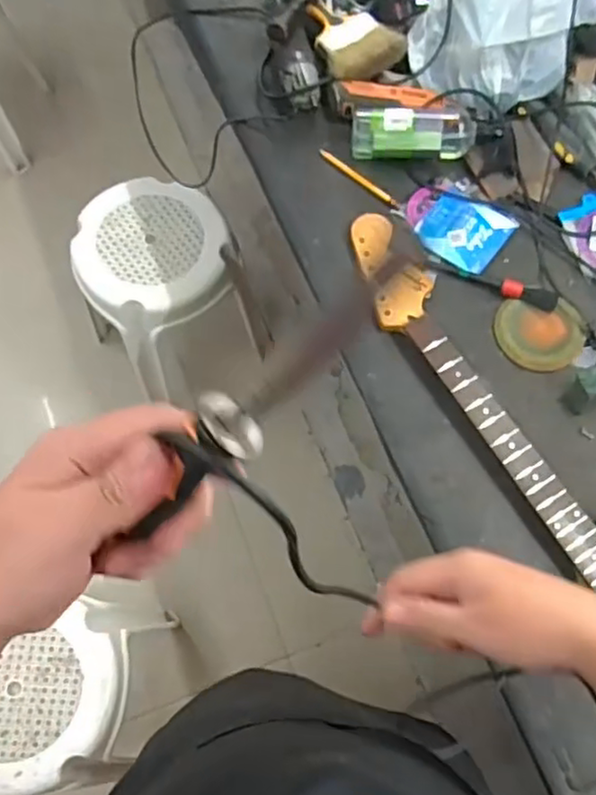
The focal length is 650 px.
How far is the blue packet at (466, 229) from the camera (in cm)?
94.9
